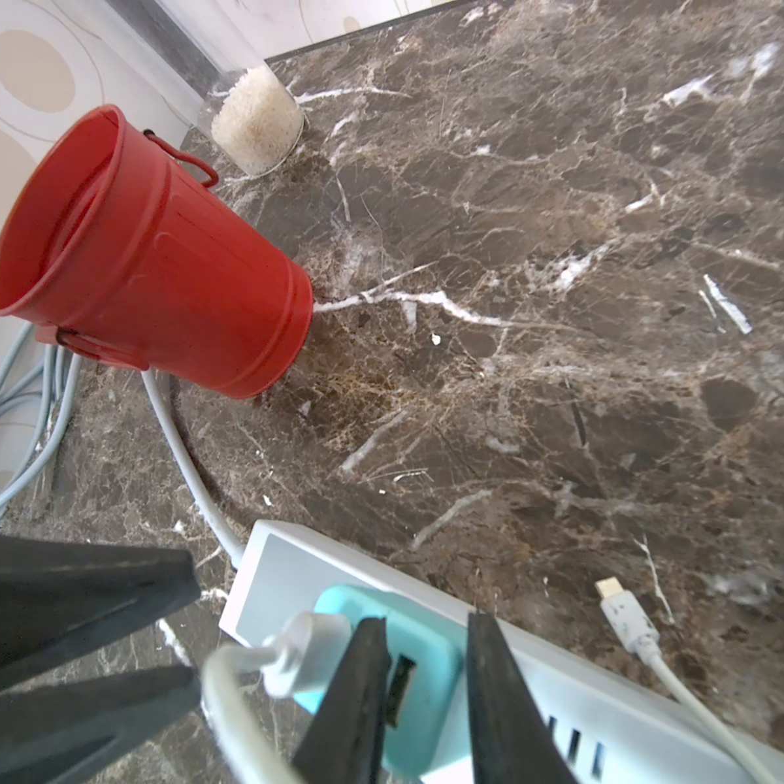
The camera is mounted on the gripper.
The bucket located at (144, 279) lies roughly 17.9 centimetres from the fingertips.
The straight-line distance between the gripper tips and the teal charger is 0.7 centimetres.
Horizontally, the white power strip is offset from the gripper to the right.
